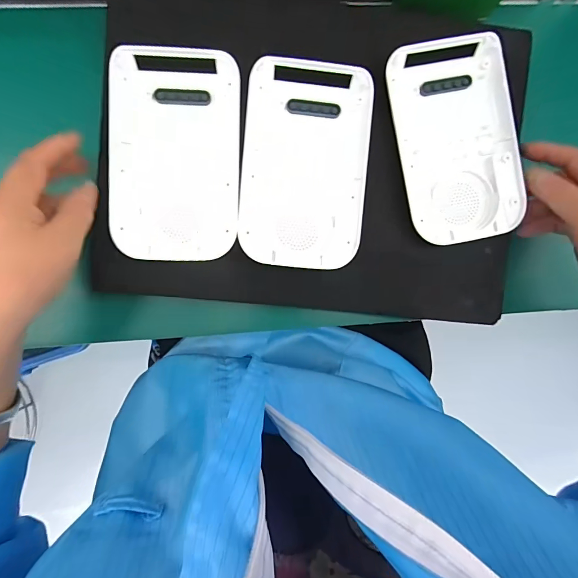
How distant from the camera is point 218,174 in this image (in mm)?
279

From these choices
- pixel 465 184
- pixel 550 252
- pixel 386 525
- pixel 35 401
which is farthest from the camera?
pixel 35 401

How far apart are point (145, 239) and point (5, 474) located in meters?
0.194

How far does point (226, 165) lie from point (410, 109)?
158 mm

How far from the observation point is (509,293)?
41.4cm

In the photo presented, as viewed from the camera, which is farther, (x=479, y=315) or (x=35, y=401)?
(x=35, y=401)

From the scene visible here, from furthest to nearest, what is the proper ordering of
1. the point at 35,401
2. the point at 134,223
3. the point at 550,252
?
the point at 35,401 → the point at 550,252 → the point at 134,223

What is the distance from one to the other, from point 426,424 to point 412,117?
0.239 m

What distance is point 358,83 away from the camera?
283 mm

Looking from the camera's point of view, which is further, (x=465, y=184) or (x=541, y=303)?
(x=541, y=303)

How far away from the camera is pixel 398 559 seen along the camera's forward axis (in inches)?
5.47

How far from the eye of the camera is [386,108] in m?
0.288

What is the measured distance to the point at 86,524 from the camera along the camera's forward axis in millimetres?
203

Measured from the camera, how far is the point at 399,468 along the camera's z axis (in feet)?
0.726

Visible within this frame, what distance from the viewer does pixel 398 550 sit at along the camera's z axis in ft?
0.455

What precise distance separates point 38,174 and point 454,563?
1.020ft

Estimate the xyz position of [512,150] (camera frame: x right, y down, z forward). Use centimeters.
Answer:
(18.3, -11.3, 29.4)

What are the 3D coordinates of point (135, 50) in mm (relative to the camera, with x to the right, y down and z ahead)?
(-115, -178, 267)

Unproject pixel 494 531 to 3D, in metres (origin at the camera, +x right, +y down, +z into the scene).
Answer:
(0.108, 0.128, 0.188)

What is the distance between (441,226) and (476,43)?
0.148 meters

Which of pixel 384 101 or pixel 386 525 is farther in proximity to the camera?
pixel 384 101

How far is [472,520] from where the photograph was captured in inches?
7.68
